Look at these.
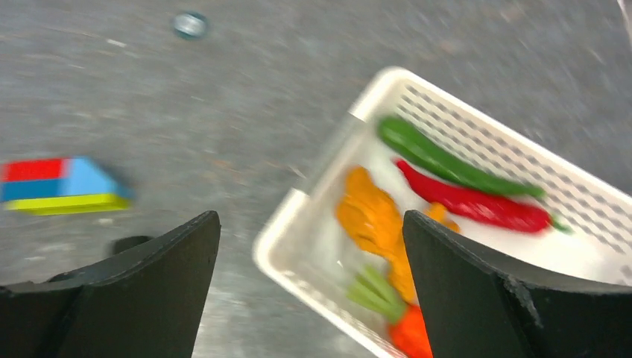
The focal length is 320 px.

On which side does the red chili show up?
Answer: right
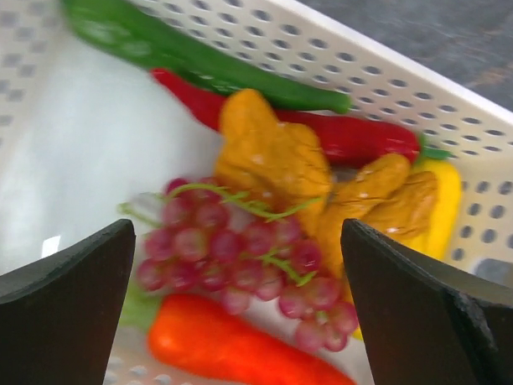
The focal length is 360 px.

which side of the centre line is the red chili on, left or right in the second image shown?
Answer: right
